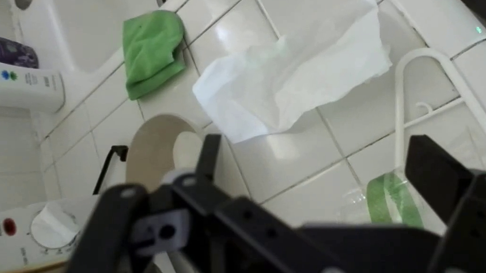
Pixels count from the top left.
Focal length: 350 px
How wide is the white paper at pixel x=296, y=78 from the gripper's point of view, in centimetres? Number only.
7.9
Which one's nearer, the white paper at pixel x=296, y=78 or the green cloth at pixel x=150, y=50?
white paper
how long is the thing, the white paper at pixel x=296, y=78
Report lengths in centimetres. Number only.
18.9
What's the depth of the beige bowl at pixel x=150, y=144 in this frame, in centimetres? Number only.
40.5
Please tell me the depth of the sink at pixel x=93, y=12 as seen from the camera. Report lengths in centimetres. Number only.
75.8
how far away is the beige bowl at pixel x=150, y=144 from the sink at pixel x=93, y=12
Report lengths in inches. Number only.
19.2
